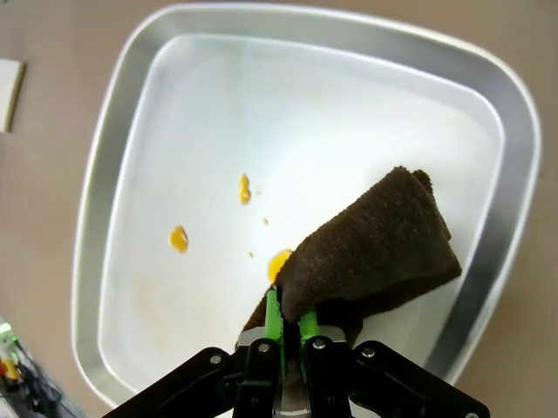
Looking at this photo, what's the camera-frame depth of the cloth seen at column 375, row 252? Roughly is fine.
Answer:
About 5 inches
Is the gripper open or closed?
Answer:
Mostly closed, gripping the cloth.
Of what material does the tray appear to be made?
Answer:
Metal.
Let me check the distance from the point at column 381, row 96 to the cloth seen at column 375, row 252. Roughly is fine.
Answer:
About 4 inches
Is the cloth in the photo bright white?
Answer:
No, it is dark brown.
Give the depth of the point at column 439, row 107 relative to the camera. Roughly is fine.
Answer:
About 7 inches
